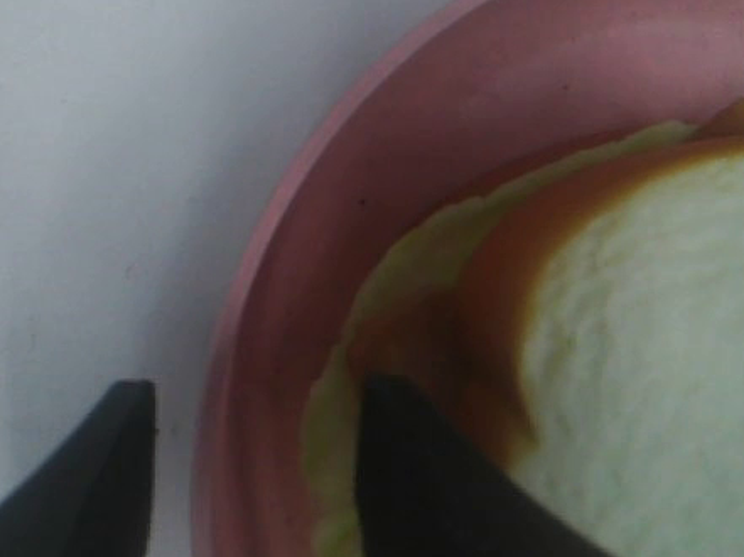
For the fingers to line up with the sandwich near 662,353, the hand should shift 2.6 inches right.
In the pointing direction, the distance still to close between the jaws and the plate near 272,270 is 1.6 inches.
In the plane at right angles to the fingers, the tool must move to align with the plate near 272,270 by 0.1 inches right and 0.3 inches up.
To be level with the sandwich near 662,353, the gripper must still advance 0.7 inches.
